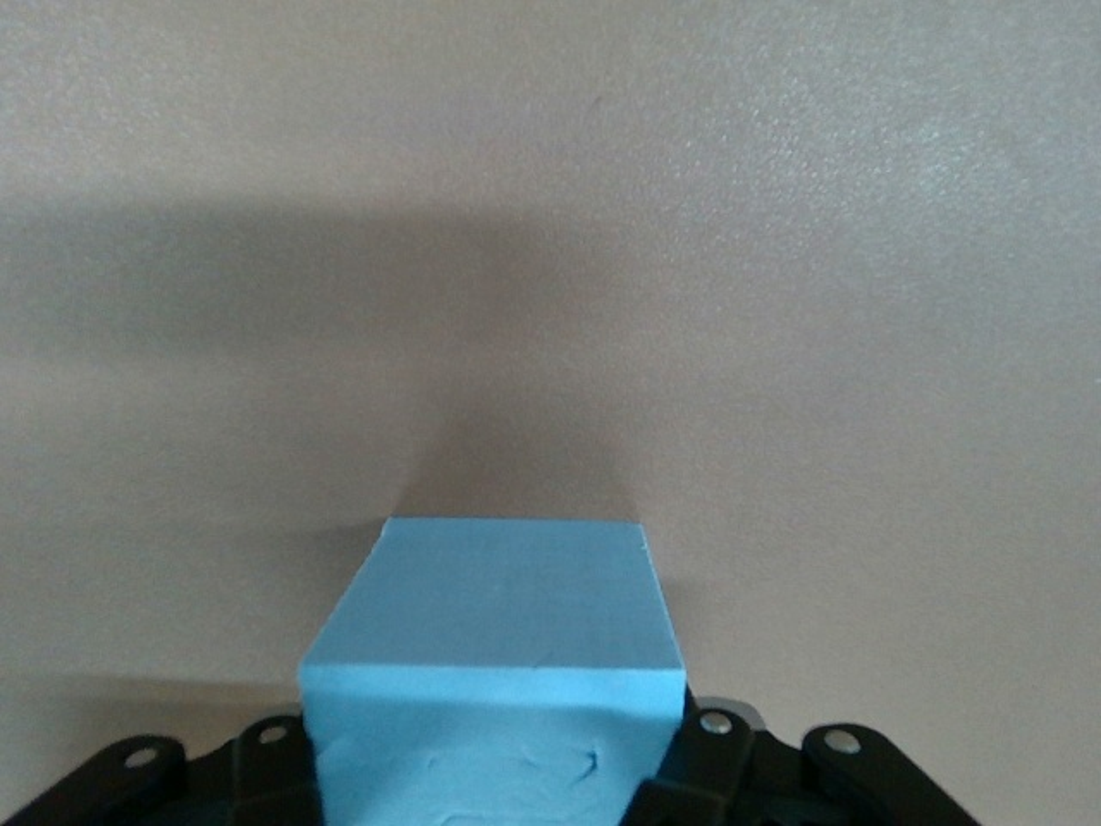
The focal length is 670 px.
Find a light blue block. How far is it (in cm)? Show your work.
Pixel: (491, 678)
Endpoints: (300, 671), (683, 671)
Apparent size = 683 - 300 = 383 px
Physical size: about 6.1 cm
Depth = focal length * physical size / apparent size = 670 * 6.1 / 383 = 10.7 cm
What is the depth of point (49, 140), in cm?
13.4
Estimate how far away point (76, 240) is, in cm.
14.0
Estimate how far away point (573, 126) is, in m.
0.133
